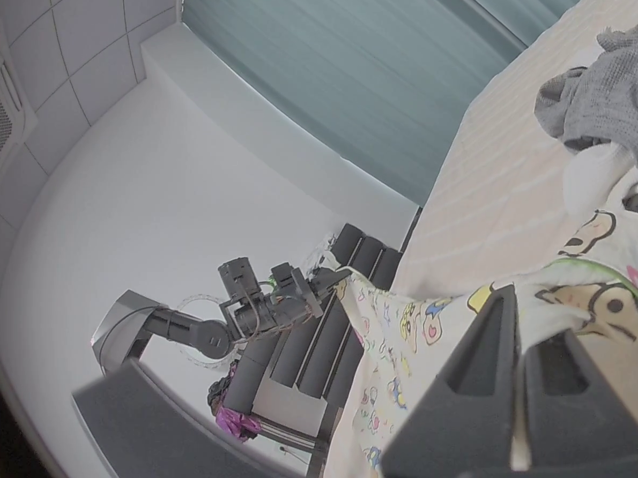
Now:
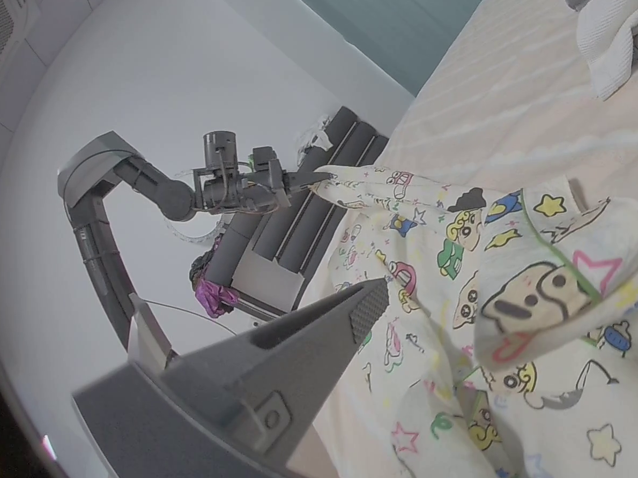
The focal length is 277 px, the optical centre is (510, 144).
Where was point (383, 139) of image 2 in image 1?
[392, 255]
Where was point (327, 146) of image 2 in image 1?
[335, 266]
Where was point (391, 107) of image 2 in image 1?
[394, 216]
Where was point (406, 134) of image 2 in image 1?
[411, 275]
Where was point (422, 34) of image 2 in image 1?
[415, 144]
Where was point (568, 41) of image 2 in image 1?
[557, 183]
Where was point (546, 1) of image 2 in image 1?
[527, 121]
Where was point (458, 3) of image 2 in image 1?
[445, 111]
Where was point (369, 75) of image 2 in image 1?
[369, 189]
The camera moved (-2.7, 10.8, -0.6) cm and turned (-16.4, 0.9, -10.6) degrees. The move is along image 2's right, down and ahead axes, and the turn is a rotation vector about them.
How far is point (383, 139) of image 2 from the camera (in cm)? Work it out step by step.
Match in image 1: (392, 255)
Lens distortion: too large to triangulate
Depth by eye ≈ 210.0 cm
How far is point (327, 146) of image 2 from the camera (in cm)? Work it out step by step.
Match in image 1: (335, 266)
Lens distortion: too large to triangulate
Depth by eye ≈ 175.1 cm
